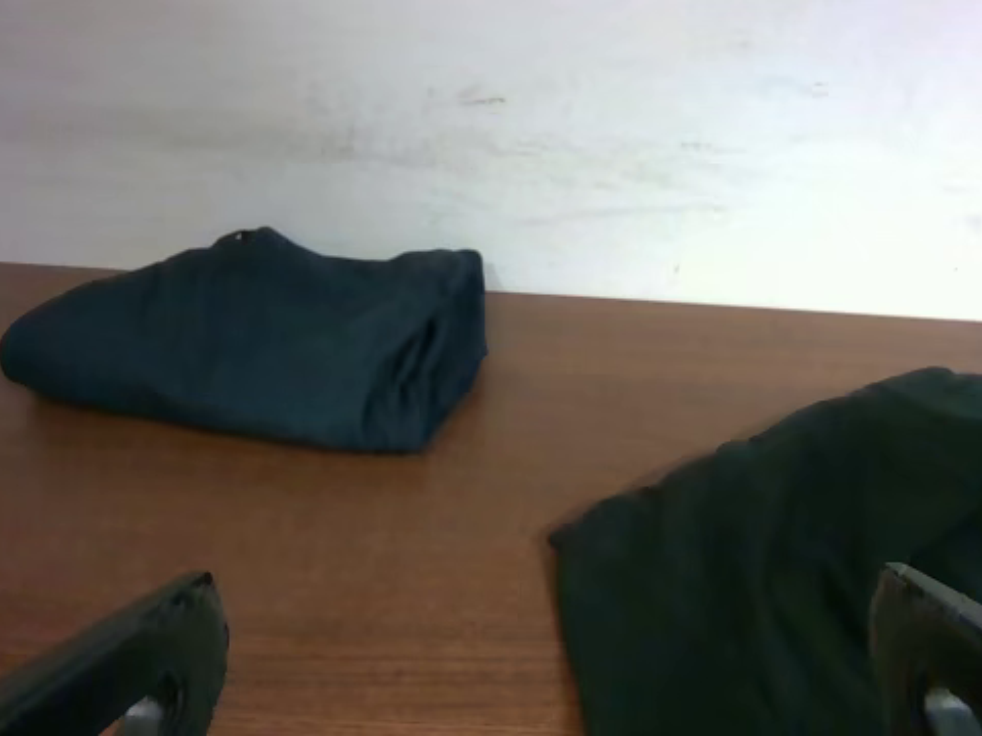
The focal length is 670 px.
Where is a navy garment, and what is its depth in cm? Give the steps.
Position in the image: (260, 338)
Endpoints: (34, 308), (481, 359)
Size in the image = sqrt((481 - 34)^2 + (359 - 308)^2) = 450 px
Actual size ≈ 28.4 cm
Depth = focal length * actual size / size in the image = 670 * 28.4 / 450 = 42.3 cm
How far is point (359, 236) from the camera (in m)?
0.606
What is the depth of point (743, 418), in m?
0.461
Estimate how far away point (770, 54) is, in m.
0.535
